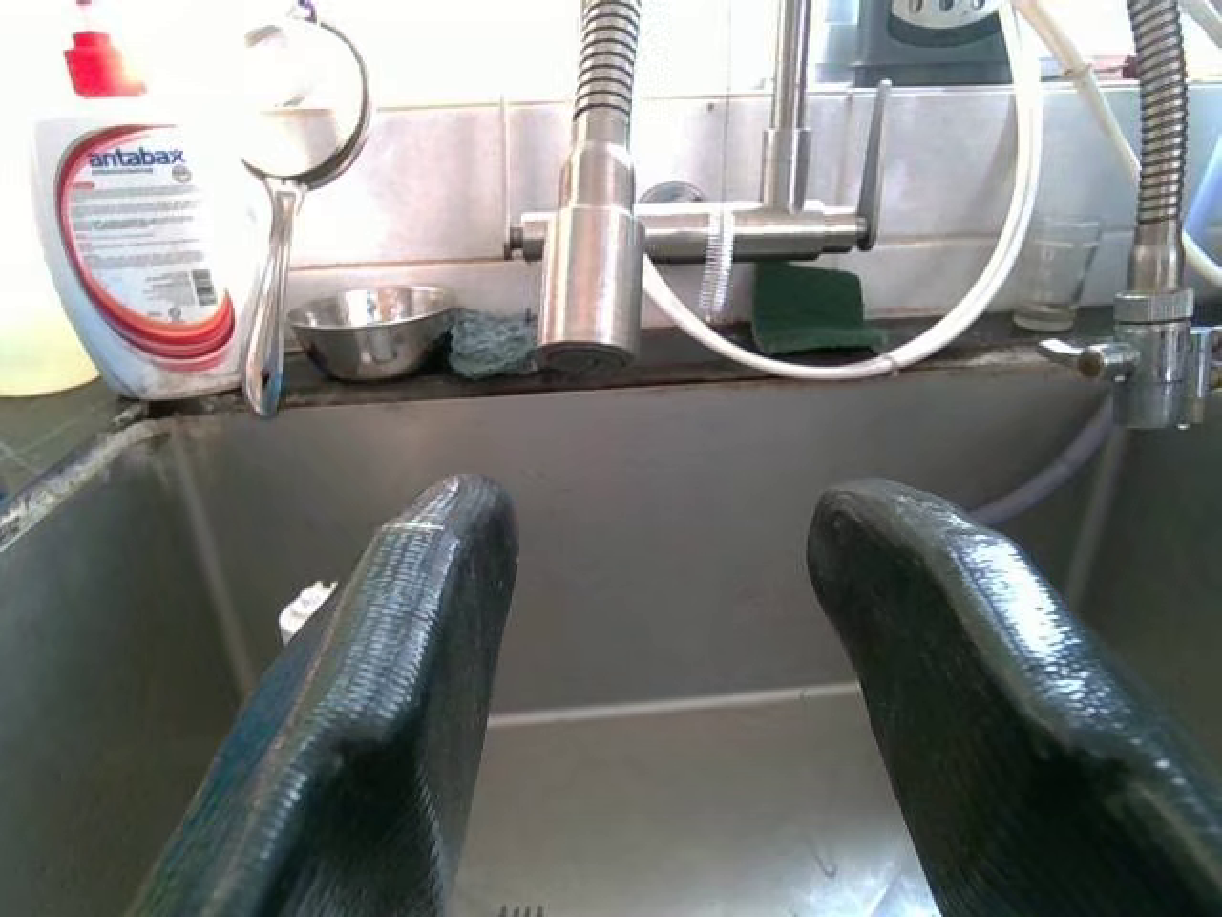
How wide do my fingers need to spread to hold the small steel bowl, in cm? Round it. Return JSON.
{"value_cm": 7}
Which object has the greater depth, the sponge seen at (x=808, y=306) or the small steel bowl? Return JSON.
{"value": "sponge"}
Please report the distance between the lens and the bottle seen at (x=146, y=237). In cm, please. Round it. Return JSON.
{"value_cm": 35}
